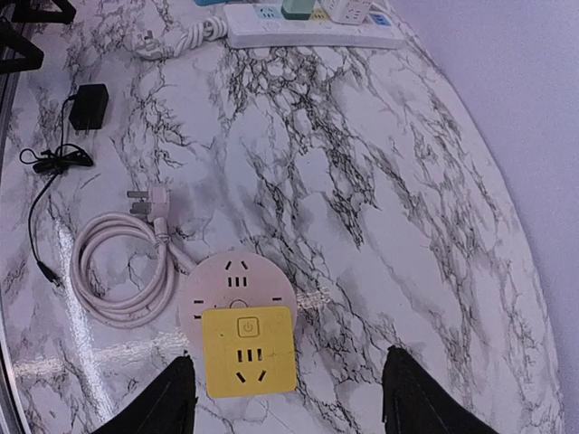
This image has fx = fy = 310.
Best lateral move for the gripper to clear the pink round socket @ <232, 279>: right.
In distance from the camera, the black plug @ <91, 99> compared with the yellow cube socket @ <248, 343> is farther.
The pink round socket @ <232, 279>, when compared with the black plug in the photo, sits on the right.
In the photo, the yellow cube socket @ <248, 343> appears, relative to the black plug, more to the right.
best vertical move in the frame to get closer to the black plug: up
